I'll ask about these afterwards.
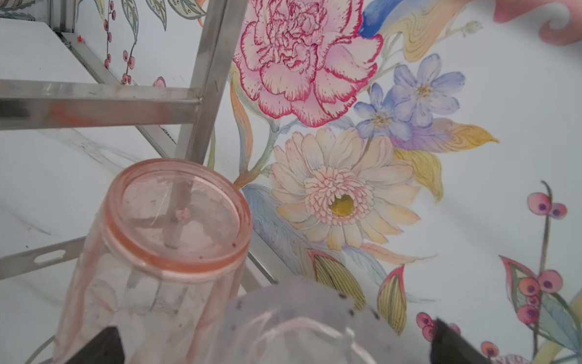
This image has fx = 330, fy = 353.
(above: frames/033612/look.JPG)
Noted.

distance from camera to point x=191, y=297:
111 millimeters
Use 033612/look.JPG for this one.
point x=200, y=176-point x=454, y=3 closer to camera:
Point x=200, y=176
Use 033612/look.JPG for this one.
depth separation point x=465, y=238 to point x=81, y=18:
258 millimeters
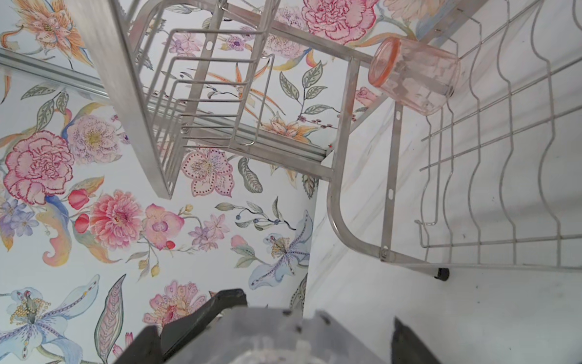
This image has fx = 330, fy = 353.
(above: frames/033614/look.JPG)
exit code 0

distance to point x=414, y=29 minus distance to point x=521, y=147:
214 millimeters
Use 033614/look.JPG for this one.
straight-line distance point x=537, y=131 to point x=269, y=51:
481 millimeters
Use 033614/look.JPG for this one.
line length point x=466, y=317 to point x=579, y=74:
236 millimeters
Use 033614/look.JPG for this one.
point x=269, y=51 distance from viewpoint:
655 millimeters
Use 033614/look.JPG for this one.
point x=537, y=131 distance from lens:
319 millimeters
